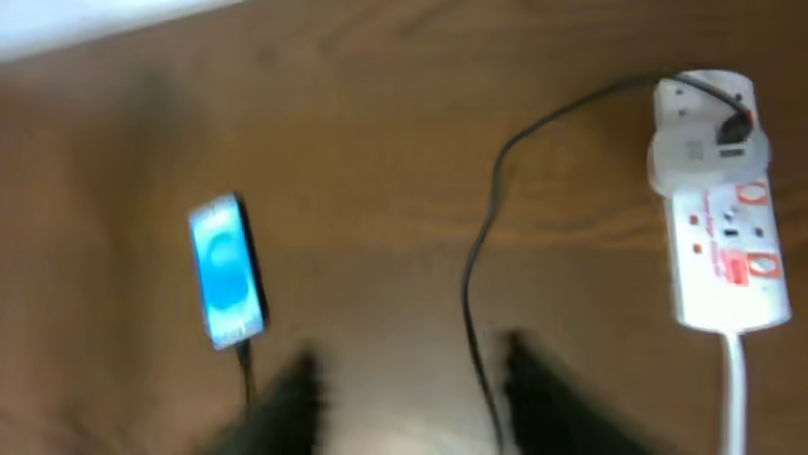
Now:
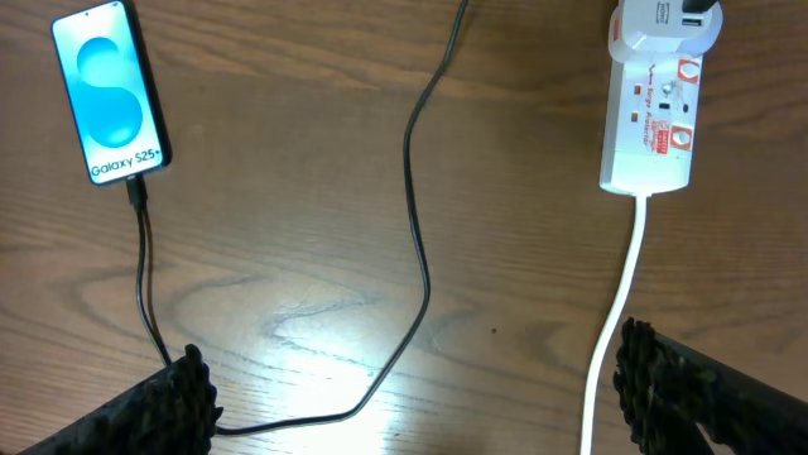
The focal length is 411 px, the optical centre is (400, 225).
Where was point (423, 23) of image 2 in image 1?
[468, 183]
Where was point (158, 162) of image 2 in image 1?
[260, 329]
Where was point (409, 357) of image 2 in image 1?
out of view
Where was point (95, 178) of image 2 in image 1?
[216, 346]
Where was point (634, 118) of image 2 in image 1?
[697, 249]
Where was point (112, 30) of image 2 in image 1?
[230, 225]
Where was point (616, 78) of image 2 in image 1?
[668, 211]
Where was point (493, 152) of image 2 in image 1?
[551, 295]
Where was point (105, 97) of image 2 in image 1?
[224, 277]
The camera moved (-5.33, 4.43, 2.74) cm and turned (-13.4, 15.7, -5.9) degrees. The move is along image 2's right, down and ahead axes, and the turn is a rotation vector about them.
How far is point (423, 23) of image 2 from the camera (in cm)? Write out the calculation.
Match in image 1: (468, 183)
Lens distortion: small
With the camera's turn undone = (468, 183) rotated by (13.4, -15.7, 5.9) degrees = (364, 84)
Disparity in y = 84 - 23 = 61 px
Pixels from centre = 84 - 225 = -141 px
Depth = (focal length × move down - pixels from centre × move ahead) / disparity = (411 × 4.43 - (-141) × 2.74) / 61 = (1820.73 - (-386.34)) / 61 = 2207.07 / 61 = 36.2 cm
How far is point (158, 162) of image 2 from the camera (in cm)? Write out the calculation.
Match in image 1: (260, 329)
Lens distortion: small
With the camera's turn undone = (260, 329) rotated by (13.4, -15.7, 5.9) degrees = (117, 215)
Disparity in y = 215 - 162 = 53 px
Pixels from centre = 215 - 225 = -10 px
Depth = (focal length × move down - pixels from centre × move ahead) / disparity = (411 × 4.43 - (-10) × 2.74) / 53 = (1820.73 - (-27.4)) / 53 = 1848.13 / 53 = 34.9 cm
